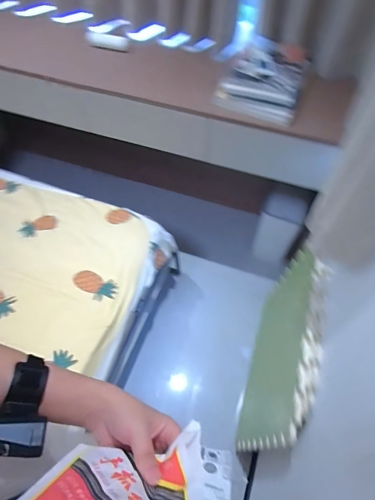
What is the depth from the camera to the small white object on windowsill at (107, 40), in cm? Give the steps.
Opposite edges: (85, 37), (129, 45)
Real size across the view ≈ 14.8 cm
Size in the image = √((129 − 85)² + (45 − 37)²) = 45 px
Focal length ≈ 340 px
Distance from the camera = focal length × real size ÷ size in the image = 340 × 14.8 ÷ 45 = 111.8 cm
